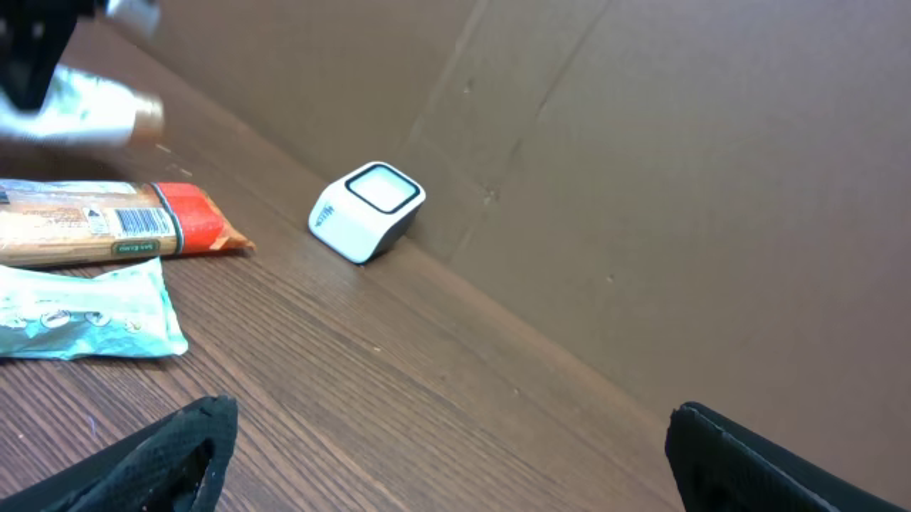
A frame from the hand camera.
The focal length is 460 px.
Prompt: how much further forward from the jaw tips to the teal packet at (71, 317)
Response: The teal packet at (71, 317) is 5.8 in ahead.

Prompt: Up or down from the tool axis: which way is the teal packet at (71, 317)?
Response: It's down.

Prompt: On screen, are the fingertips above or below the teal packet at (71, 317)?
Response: The fingertips appear below the teal packet at (71, 317) in the picture.

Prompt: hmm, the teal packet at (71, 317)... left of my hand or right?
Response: The teal packet at (71, 317)? left.

